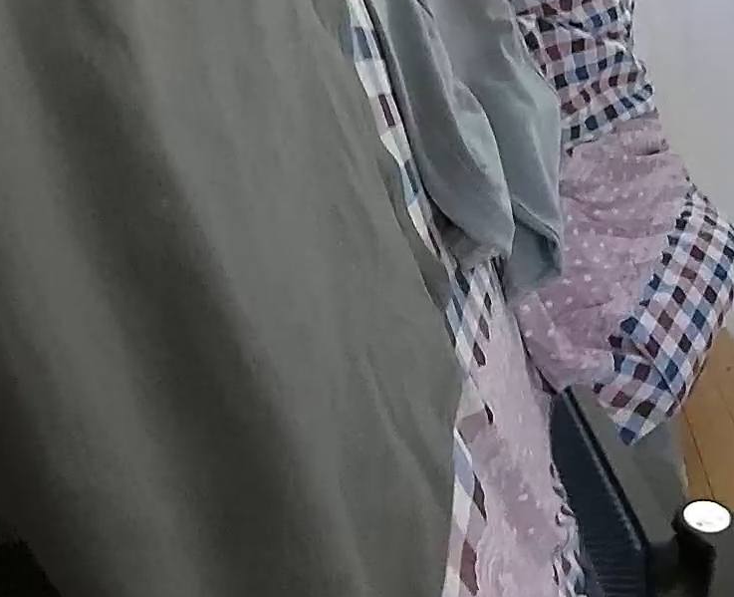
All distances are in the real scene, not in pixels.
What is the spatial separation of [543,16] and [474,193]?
56.1 centimetres

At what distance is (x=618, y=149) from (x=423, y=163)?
25.13 inches

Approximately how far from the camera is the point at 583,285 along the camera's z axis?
0.775 metres

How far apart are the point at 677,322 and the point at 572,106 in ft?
1.254

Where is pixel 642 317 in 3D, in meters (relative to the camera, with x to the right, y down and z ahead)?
(0.362, 0.031, 0.751)

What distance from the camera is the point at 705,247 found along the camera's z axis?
83.0 cm

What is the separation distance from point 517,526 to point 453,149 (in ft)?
0.956

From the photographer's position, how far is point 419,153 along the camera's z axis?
44.6 cm

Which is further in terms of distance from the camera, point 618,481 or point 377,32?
point 377,32

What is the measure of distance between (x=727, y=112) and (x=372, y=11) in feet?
3.912

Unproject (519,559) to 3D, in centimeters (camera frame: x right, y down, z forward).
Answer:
(8.6, 15.3, 32.7)

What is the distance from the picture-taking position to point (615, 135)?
3.107 feet

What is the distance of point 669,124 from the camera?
128.4 centimetres

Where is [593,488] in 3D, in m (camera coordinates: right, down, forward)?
(0.036, 0.032, 0.092)

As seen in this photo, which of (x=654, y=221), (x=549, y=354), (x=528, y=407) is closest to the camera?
(x=528, y=407)

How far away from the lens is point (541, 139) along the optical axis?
691 millimetres

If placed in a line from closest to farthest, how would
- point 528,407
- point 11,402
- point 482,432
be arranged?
1. point 11,402
2. point 482,432
3. point 528,407

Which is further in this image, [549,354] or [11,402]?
[549,354]

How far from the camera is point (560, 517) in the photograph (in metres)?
0.622

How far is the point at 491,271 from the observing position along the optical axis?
0.618 meters

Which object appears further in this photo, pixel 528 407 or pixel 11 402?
pixel 528 407

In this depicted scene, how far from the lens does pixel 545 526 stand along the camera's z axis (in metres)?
0.490

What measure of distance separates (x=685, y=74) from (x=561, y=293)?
845 millimetres
